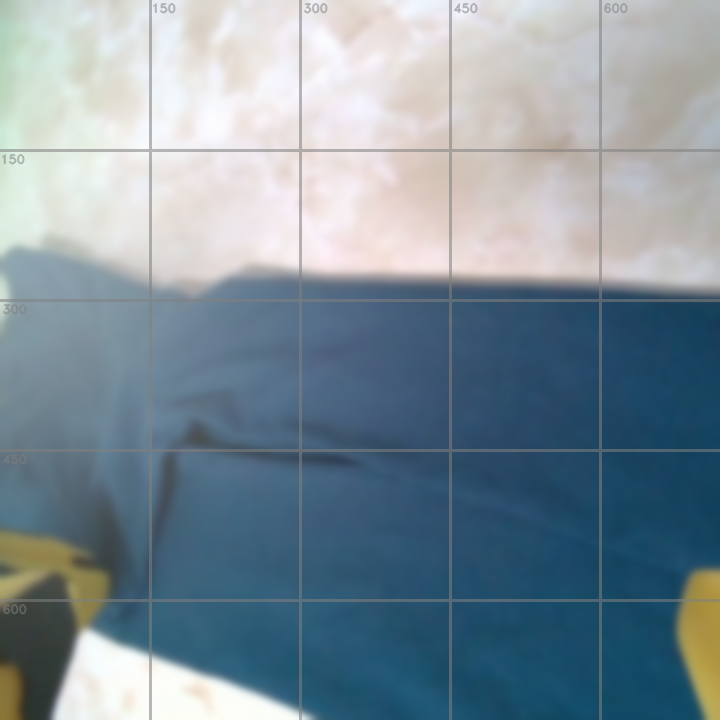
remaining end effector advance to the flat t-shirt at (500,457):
147 millimeters
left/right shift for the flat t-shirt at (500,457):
right by 53 millimeters
